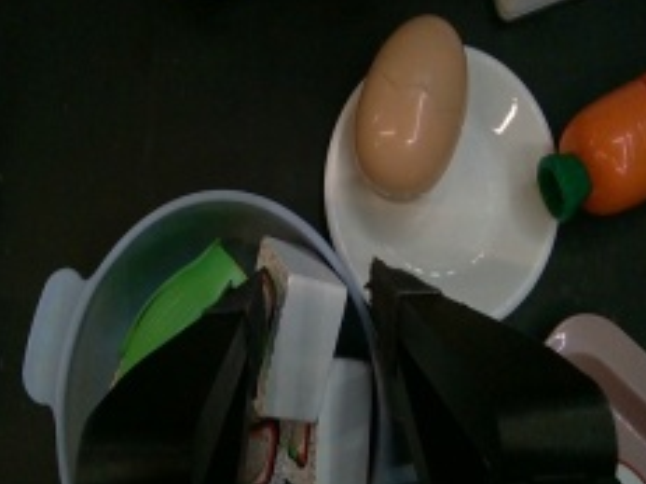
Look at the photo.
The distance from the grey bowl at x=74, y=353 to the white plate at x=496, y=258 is 0.171 meters.
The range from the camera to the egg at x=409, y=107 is 0.165 meters.
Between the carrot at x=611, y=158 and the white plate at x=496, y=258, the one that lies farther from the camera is the white plate.
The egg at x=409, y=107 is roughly 0.039 meters across.
